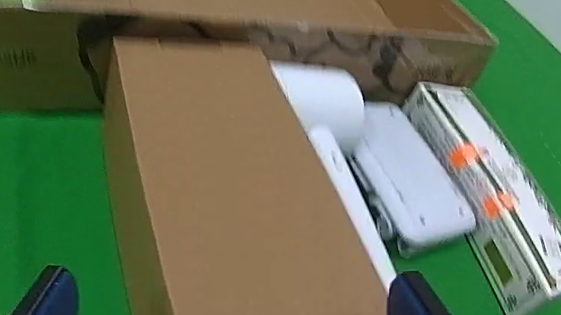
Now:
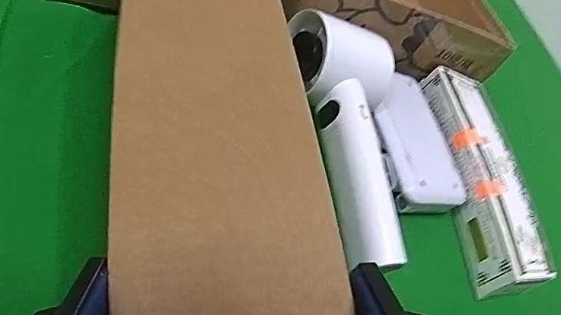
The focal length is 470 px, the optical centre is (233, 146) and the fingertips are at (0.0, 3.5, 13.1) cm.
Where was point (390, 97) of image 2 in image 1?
[369, 134]
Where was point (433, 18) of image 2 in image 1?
[396, 38]
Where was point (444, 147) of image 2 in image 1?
[441, 171]
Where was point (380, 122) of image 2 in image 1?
[362, 165]
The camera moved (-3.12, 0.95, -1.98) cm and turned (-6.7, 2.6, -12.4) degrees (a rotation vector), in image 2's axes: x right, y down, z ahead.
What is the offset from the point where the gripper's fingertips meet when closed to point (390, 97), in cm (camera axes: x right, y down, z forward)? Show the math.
In image 1: (369, 134)
Lens distortion: too large to triangulate
Depth by eye ~ 30.6 cm
Right of the camera ~ 10.6 cm
Down from the camera ~ -3.3 cm
From the fingertips = (right, down, depth) - fingertips = (10.6, -3.3, 30.6) - (0.0, 3.5, 13.1) = (10.6, -6.8, 17.5) cm
Would closing now pinch that exact spot? no
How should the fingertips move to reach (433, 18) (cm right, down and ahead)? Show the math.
In image 1: (396, 38)
Lens distortion: too large to triangulate
Depth by eye ~ 30.3 cm
Right of the camera ~ 14.2 cm
Down from the camera ~ -9.0 cm
From the fingertips = (right, down, depth) - fingertips = (14.2, -9.0, 30.3) - (0.0, 3.5, 13.1) = (14.2, -12.5, 17.2) cm
Would closing now pinch that exact spot? no
